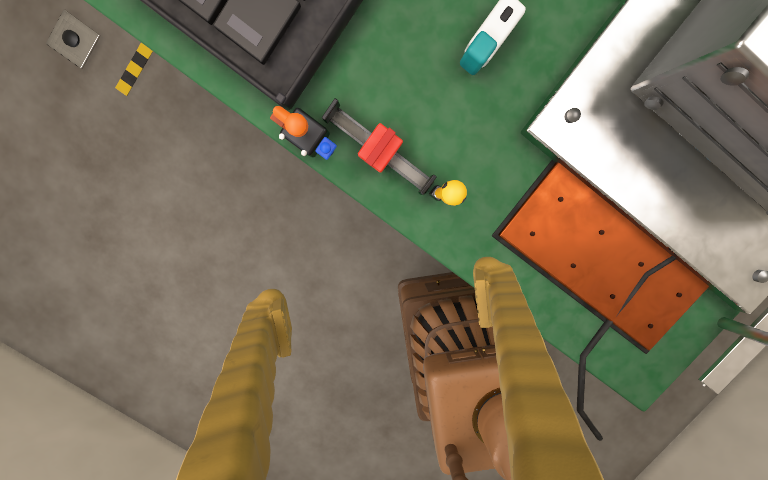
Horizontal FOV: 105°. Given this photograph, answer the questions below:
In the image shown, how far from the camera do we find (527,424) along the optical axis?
77 millimetres

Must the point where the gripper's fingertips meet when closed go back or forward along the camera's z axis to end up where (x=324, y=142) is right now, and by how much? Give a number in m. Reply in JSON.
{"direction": "forward", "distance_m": 0.357}

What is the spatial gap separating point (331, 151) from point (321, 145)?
0.90 inches

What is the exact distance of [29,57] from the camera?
1.362 metres

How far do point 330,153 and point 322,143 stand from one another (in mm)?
24

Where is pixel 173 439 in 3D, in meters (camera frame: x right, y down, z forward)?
(-1.192, 1.130, 1.675)

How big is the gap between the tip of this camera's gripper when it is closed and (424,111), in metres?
0.555

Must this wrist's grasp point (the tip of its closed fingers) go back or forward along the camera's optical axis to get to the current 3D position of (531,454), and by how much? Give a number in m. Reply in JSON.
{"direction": "back", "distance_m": 0.161}

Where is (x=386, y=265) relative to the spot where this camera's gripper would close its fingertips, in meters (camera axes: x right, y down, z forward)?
(0.015, 0.088, 1.308)

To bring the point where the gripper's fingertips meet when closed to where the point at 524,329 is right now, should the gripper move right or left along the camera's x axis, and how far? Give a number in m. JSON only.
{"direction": "right", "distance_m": 0.061}

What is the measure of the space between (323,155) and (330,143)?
0.028 meters

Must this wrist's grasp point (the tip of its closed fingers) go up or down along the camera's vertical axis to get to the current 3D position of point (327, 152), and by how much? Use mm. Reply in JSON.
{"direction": "up", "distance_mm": 219}

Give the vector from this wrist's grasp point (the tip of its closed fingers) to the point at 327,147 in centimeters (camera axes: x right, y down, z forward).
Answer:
(-11.0, -22.8, 35.6)

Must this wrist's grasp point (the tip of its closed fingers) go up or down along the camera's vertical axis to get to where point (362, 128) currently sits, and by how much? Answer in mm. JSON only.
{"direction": "up", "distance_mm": 287}

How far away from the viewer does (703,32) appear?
0.524 metres

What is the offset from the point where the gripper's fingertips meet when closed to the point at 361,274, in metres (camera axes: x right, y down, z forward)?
(-0.115, 0.135, 1.313)

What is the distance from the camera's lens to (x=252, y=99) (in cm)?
65.4

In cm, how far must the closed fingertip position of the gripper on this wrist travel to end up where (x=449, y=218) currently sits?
50.6

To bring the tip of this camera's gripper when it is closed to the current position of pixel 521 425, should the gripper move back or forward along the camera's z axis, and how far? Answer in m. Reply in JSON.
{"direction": "back", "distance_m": 0.152}

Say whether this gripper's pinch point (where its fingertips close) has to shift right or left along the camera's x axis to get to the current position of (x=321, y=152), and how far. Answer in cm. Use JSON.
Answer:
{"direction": "left", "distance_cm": 12.4}
